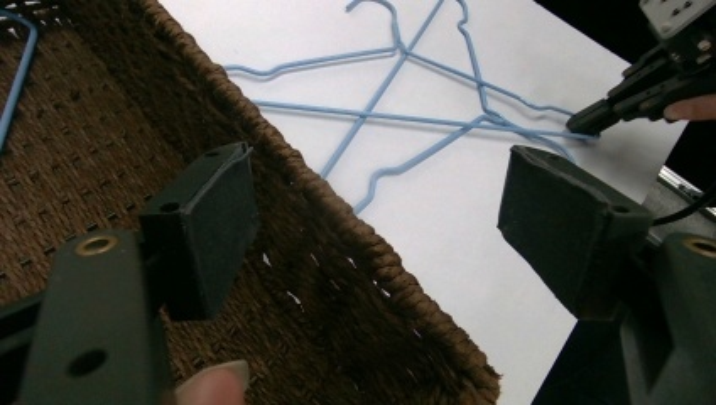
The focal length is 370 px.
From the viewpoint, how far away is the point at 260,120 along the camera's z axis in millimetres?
135

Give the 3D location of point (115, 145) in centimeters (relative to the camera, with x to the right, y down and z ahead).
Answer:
(-16.3, -3.8, 24.4)

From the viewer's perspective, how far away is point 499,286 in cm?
26.4

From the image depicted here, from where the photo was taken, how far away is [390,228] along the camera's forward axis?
0.874 feet

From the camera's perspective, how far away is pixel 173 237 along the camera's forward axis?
7.4 cm

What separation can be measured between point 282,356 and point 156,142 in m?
0.169

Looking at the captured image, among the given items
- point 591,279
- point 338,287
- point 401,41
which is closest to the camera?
point 591,279

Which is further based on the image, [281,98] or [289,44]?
[289,44]

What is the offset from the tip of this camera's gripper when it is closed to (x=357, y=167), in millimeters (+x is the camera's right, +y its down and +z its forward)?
(-5, -23, 181)

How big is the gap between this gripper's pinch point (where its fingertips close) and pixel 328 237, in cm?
3.3

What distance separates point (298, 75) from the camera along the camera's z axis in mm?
328

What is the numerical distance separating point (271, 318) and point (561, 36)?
1.716ft

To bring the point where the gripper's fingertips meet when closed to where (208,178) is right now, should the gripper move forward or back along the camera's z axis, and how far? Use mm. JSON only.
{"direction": "back", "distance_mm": 22}

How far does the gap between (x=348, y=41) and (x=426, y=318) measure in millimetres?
332

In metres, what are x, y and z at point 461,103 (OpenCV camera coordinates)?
(0.103, -0.099, 0.364)

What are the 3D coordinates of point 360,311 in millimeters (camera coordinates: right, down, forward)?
(1, 42, 143)

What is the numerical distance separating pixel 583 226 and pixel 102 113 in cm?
29.5

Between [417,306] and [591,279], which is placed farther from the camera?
[417,306]

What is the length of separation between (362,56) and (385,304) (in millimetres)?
303

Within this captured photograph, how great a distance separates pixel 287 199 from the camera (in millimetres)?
143

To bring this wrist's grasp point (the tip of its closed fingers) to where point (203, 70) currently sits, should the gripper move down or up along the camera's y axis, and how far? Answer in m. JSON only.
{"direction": "up", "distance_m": 0.047}

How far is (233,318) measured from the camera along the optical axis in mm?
204

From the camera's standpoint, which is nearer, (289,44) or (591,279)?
(591,279)

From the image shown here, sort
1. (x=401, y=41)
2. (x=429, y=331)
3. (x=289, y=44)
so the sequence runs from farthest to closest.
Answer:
(x=401, y=41) > (x=289, y=44) > (x=429, y=331)

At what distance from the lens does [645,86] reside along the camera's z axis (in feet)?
1.069

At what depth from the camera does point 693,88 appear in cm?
29.3

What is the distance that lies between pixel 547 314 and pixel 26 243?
329 millimetres
